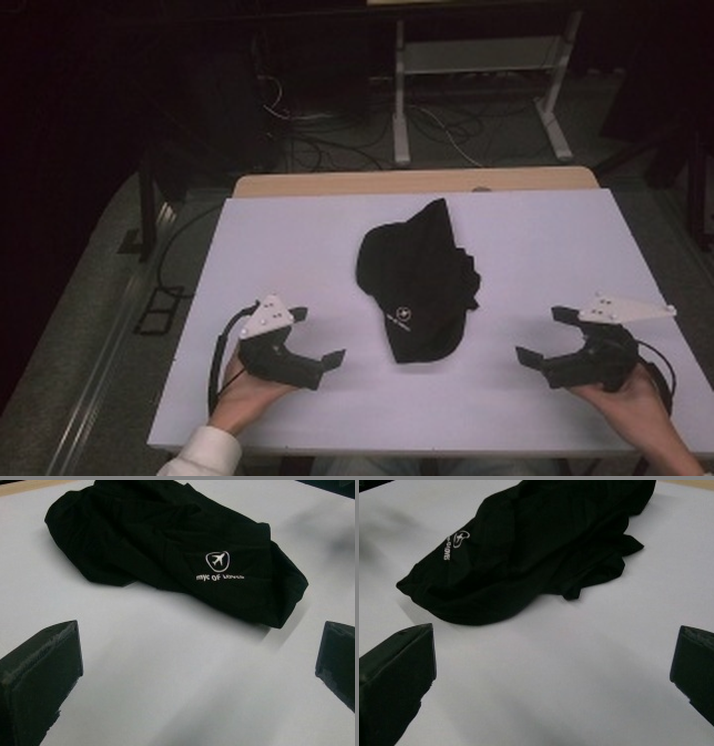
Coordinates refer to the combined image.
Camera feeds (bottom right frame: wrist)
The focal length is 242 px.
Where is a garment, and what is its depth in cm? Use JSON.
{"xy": [538, 551], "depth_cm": 21.0}
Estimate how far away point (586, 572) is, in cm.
22.0
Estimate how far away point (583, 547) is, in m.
0.230
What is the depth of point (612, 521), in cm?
23.8
